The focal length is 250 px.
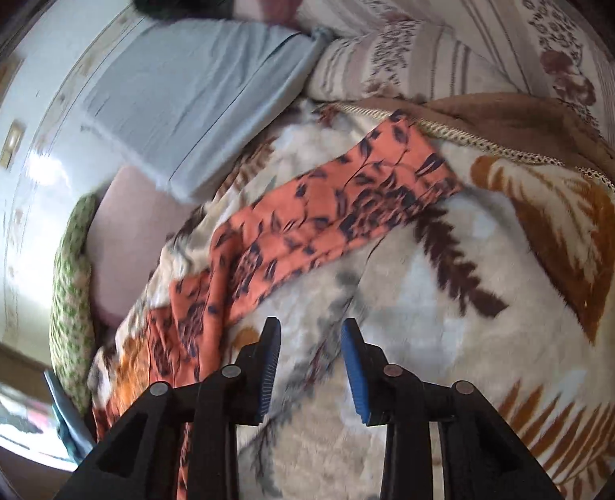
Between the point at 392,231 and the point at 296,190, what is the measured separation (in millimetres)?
127

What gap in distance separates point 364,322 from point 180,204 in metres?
0.449

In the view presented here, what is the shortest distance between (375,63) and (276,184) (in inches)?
8.48

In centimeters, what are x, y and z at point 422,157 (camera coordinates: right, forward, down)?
(10.2, 19.1, -8.4)

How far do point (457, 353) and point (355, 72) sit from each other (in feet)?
1.107

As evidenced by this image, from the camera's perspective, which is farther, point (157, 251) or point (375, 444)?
point (157, 251)

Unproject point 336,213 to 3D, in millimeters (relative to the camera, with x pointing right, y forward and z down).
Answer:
(27, 229, -34)

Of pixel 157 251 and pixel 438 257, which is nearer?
pixel 438 257

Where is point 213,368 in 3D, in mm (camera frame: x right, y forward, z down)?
(-104, 234, 129)

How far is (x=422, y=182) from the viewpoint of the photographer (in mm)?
188

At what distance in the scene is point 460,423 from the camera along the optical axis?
48 millimetres

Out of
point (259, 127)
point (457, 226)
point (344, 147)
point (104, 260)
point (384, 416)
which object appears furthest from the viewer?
point (104, 260)

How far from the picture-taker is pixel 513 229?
0.427 feet

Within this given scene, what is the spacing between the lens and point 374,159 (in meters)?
0.234

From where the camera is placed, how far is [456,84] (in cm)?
18.2

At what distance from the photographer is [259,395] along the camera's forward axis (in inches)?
2.68

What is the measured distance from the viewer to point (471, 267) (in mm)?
144

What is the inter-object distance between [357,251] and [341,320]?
0.194ft

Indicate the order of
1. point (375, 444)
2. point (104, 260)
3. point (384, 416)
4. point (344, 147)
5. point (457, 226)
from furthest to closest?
point (104, 260), point (344, 147), point (457, 226), point (375, 444), point (384, 416)

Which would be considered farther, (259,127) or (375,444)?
(259,127)

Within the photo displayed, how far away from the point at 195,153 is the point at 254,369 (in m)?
0.330

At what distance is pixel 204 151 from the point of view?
315 mm

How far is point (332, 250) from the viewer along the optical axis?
0.213 meters
